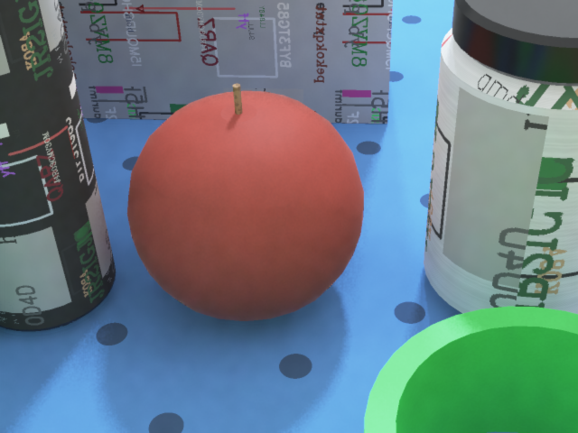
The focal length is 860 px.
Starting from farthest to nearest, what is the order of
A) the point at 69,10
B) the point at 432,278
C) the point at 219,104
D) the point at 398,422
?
the point at 69,10 > the point at 432,278 > the point at 219,104 > the point at 398,422

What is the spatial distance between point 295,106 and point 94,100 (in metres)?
0.17

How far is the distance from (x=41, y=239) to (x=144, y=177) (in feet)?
0.13

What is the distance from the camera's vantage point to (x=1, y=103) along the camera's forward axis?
25.3 centimetres

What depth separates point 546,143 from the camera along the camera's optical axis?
0.25m

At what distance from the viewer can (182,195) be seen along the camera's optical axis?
0.27m

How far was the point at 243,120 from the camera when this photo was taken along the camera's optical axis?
10.98 inches

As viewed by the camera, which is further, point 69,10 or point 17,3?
point 69,10

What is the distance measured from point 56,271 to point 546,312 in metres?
0.16

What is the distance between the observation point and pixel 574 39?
9.22 inches

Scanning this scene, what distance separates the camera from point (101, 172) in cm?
39.4

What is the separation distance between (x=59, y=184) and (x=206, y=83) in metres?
0.15

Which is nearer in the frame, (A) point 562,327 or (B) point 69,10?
(A) point 562,327

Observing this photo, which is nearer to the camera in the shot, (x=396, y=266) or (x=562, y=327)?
(x=562, y=327)

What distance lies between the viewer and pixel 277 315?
0.966 ft

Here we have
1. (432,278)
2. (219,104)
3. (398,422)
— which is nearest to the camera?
(398,422)

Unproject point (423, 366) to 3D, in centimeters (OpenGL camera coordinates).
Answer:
(3.7, -4.1, -23.5)

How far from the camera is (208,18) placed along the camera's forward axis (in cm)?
39.0

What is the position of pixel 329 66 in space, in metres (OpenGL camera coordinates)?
(0.019, 0.070, -0.400)

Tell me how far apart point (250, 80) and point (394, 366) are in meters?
0.21

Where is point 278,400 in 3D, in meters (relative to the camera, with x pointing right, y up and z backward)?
(-0.003, -0.061, -0.286)

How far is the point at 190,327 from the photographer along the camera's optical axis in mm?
314

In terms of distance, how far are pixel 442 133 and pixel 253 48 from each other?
145 mm
